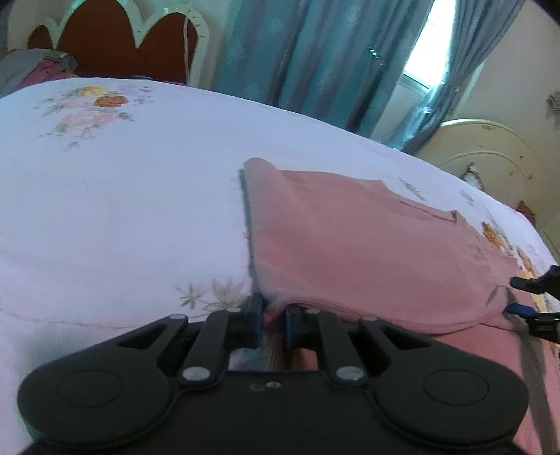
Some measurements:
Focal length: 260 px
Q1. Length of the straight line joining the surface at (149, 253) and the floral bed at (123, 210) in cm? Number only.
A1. 4.8

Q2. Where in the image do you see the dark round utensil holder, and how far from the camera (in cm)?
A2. not in the image

